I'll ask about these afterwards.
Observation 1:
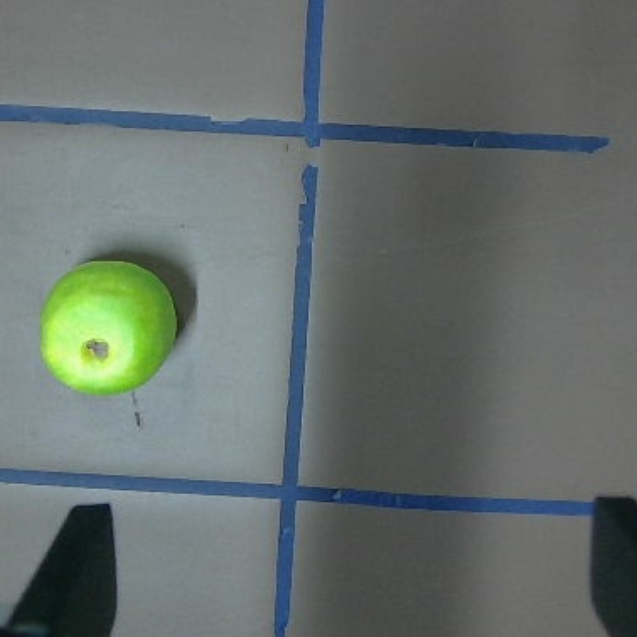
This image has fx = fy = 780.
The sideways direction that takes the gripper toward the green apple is left.
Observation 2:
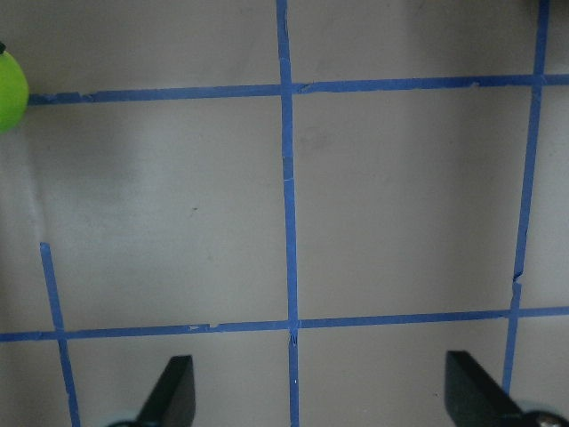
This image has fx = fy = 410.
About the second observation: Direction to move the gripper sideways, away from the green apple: right.
